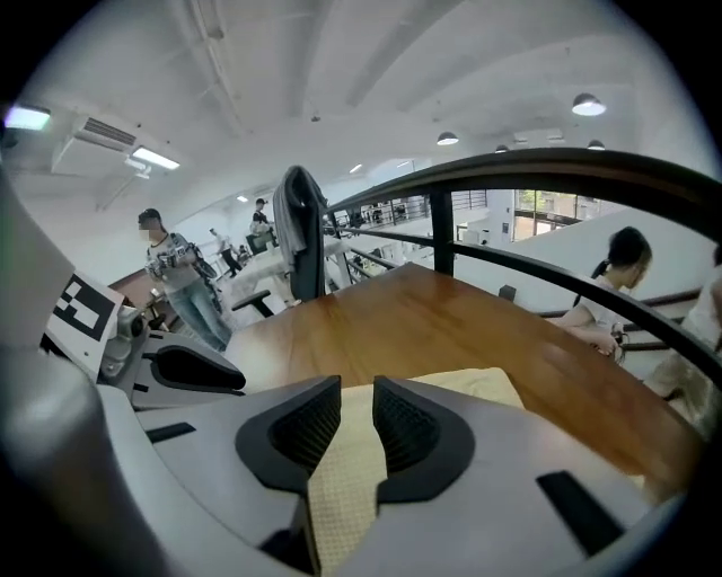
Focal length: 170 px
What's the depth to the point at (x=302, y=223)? 56.1 centimetres
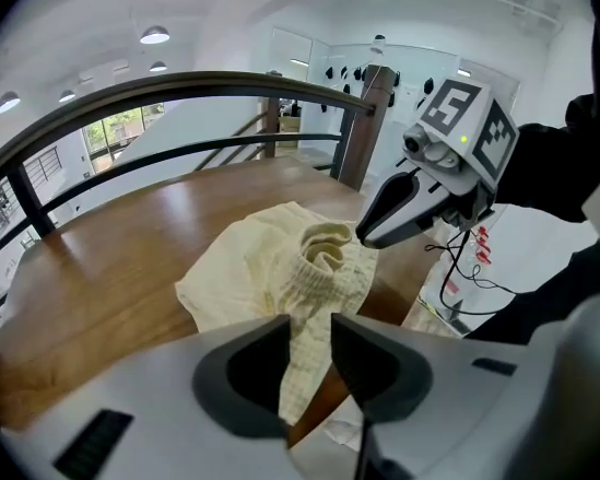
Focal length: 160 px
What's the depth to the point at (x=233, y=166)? 46.7 centimetres
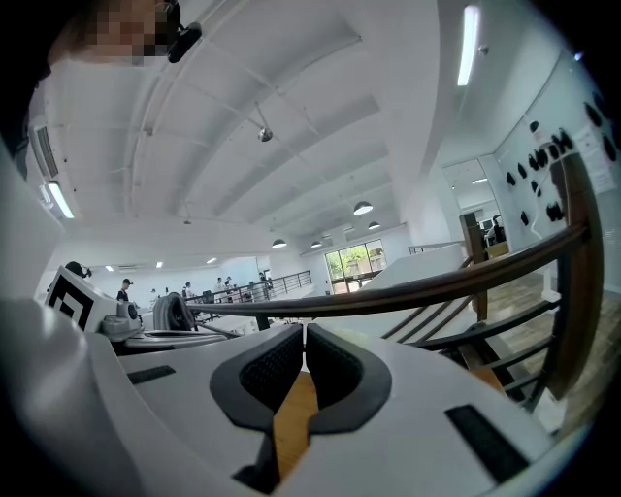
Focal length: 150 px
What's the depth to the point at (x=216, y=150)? 199.1 centimetres
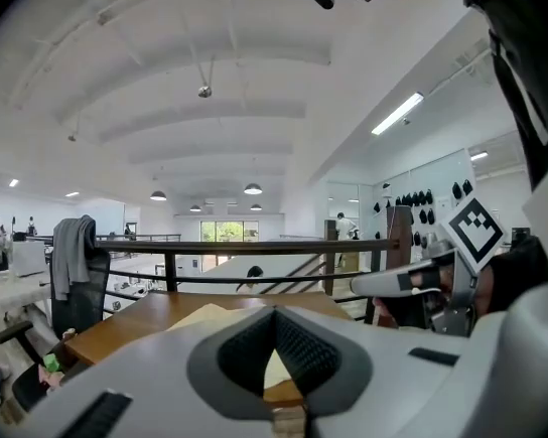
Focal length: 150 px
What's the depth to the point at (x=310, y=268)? 229.5 centimetres
